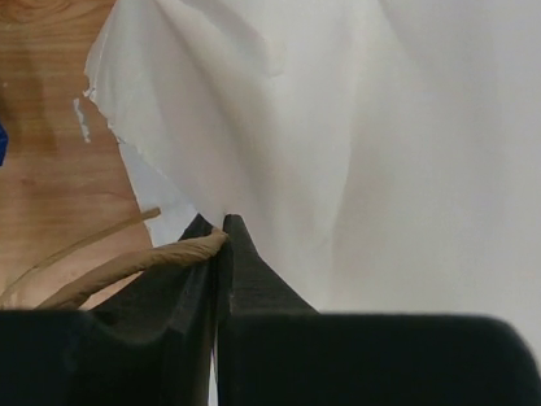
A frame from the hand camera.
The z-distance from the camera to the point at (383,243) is 0.289 metres.
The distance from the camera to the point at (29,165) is 0.280 metres.
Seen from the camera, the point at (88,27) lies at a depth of 0.273 metres.
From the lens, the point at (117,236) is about 0.289 metres away.
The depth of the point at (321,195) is 0.275 metres.
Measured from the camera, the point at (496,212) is 0.295 metres away.
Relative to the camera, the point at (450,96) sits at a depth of 0.285 metres.
